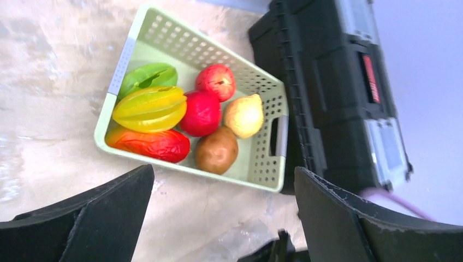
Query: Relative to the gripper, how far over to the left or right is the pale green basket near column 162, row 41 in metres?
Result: My estimate is 0.11 meters to the left.
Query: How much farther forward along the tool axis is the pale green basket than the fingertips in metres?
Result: About 0.28 meters along the axis.
